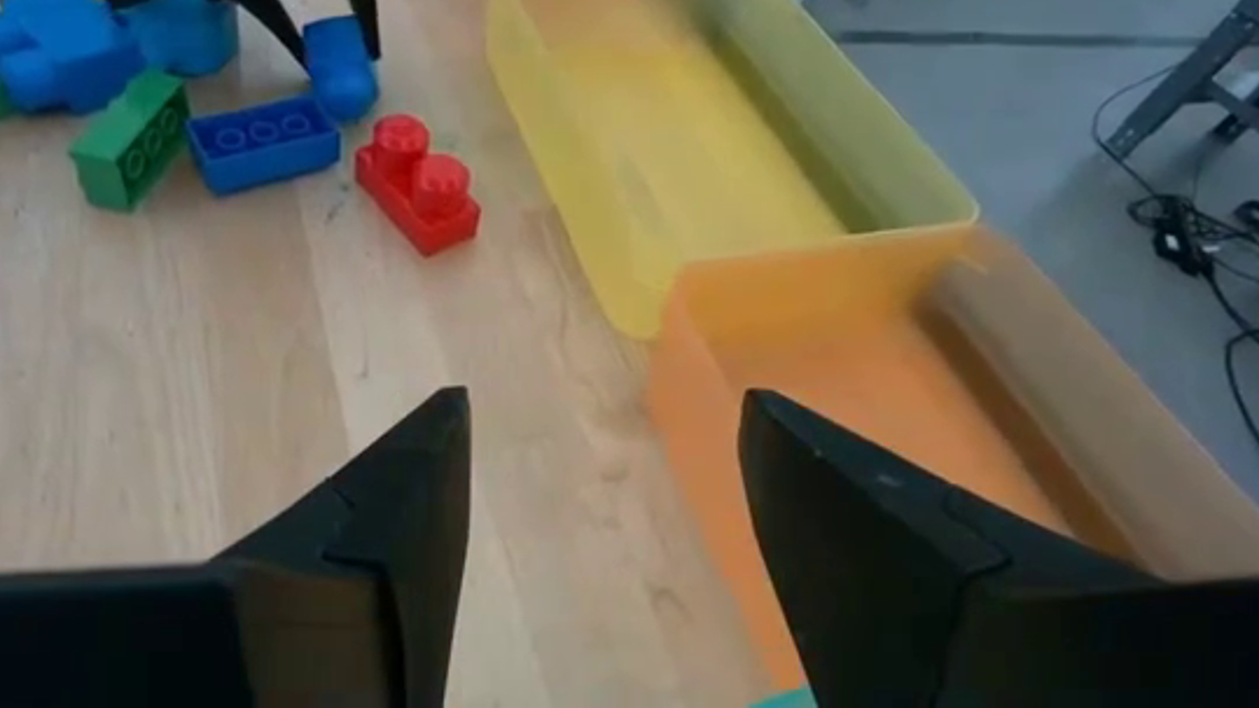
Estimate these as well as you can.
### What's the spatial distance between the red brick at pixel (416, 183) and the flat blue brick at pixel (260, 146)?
The distance is about 0.077 m.

